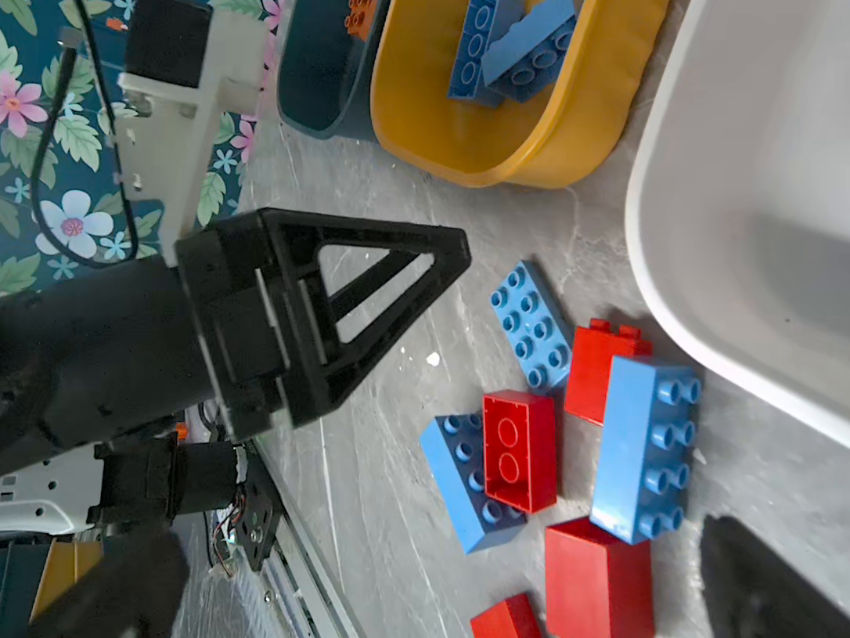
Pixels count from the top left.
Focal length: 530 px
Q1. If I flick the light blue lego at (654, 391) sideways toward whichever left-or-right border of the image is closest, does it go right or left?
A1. right

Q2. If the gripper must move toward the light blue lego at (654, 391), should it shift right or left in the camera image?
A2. right

